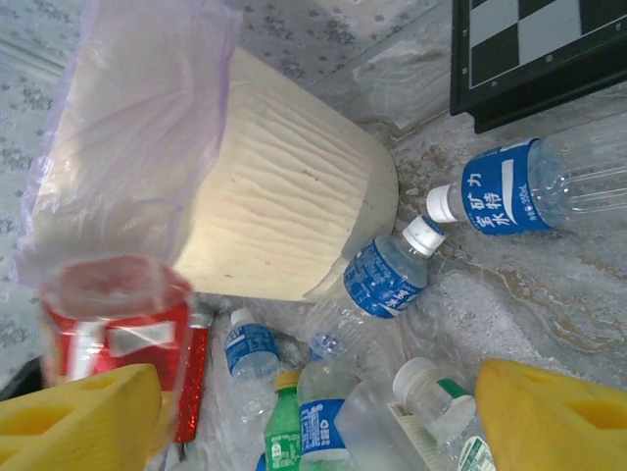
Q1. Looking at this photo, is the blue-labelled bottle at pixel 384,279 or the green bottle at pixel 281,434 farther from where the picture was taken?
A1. green bottle

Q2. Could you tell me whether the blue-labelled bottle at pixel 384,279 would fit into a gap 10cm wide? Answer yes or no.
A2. Yes.

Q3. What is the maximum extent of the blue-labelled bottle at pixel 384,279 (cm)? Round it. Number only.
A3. 17

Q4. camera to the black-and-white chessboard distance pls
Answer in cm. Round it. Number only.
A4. 28

